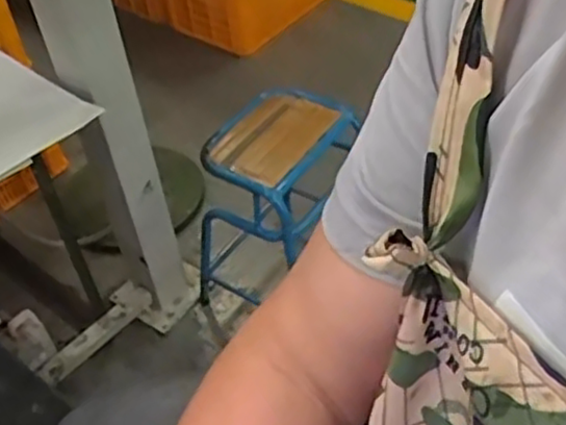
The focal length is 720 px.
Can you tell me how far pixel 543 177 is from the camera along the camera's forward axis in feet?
0.796

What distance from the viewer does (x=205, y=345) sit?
167.6 centimetres

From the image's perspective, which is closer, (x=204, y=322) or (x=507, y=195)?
(x=507, y=195)

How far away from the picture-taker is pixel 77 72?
121.4 centimetres

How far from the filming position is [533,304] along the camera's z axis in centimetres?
24.8

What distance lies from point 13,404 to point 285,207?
1.958 ft

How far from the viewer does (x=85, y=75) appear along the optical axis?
4.007 feet

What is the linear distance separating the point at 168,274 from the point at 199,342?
0.173 m

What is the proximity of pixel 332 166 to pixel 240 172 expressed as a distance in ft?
0.708

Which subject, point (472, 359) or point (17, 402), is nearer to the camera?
point (472, 359)

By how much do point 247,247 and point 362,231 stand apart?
4.782 feet

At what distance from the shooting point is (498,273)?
0.260 metres

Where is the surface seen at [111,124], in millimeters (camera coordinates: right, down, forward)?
(-309, -159, 1312)

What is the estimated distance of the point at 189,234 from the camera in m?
1.866

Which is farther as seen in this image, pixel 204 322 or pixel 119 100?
pixel 204 322

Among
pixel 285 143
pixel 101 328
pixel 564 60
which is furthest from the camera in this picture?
pixel 101 328

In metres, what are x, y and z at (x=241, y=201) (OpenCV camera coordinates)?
(-0.102, -0.027, 1.789)

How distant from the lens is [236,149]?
1.422 m

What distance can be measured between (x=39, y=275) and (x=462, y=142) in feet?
5.498

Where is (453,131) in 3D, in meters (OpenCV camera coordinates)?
(0.065, -0.031, 0.274)

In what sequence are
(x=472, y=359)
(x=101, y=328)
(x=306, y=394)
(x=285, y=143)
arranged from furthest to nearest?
(x=101, y=328) → (x=285, y=143) → (x=306, y=394) → (x=472, y=359)

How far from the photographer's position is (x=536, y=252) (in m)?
0.247

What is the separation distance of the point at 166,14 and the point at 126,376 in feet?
3.923
